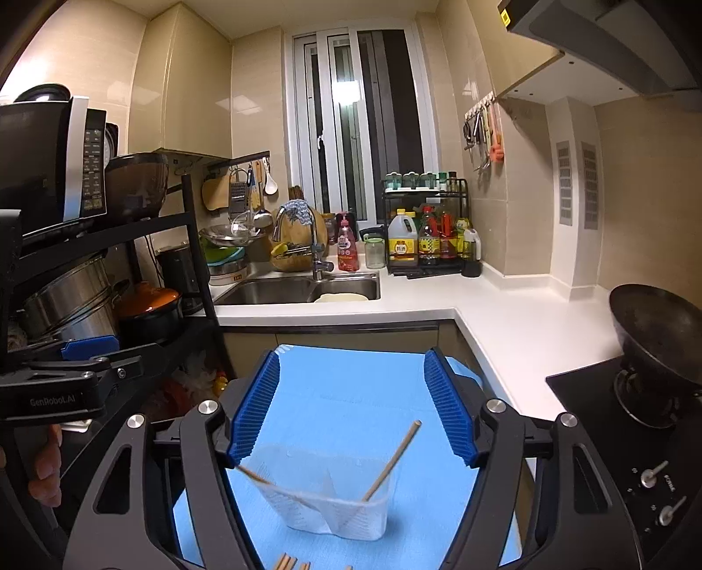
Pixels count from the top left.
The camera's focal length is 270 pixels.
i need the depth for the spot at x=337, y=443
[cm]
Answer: I'd estimate 41.7 centimeters.
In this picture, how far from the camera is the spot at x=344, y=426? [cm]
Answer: It's roughly 45.5 centimeters from the lens.
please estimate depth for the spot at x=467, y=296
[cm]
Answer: Its depth is about 86.2 centimeters.
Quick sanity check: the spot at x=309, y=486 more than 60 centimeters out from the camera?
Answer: no
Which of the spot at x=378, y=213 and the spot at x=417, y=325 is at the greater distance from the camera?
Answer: The spot at x=378, y=213 is the farther one.
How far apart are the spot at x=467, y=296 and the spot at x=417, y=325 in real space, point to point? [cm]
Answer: Somewhere around 21.4 centimeters.
